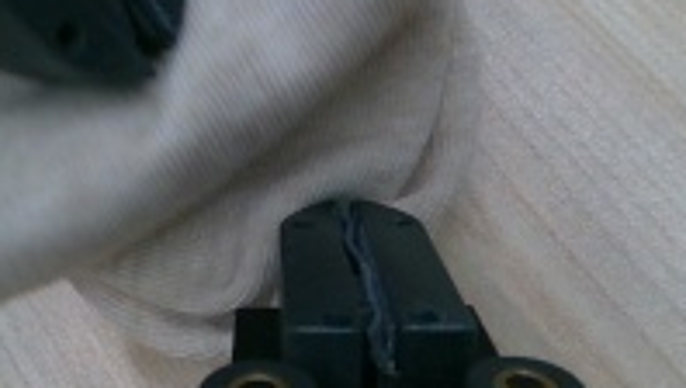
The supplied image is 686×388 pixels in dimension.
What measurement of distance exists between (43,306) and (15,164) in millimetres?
43

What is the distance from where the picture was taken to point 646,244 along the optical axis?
0.117 m

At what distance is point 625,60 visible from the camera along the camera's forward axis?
0.128 meters

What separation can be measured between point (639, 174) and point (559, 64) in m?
0.022

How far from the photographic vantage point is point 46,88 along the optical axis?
0.288 feet

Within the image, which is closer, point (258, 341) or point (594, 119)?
point (258, 341)

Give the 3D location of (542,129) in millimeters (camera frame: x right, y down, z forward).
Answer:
(32, -10, 125)

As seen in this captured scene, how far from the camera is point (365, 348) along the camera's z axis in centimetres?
7.0

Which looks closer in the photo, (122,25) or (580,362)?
(122,25)

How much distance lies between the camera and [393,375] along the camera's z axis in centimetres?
6.7

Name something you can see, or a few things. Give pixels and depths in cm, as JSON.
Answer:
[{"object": "beige sock", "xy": [240, 91], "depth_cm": 8.5}]

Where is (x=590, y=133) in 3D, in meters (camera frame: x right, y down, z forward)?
(0.039, -0.010, 0.124)

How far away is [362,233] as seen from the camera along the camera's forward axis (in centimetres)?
8.4

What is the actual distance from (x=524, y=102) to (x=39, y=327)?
8.8 cm

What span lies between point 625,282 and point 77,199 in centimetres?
8.0

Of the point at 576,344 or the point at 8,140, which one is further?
the point at 576,344

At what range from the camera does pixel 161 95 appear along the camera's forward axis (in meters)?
0.085

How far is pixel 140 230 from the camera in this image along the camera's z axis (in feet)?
0.292
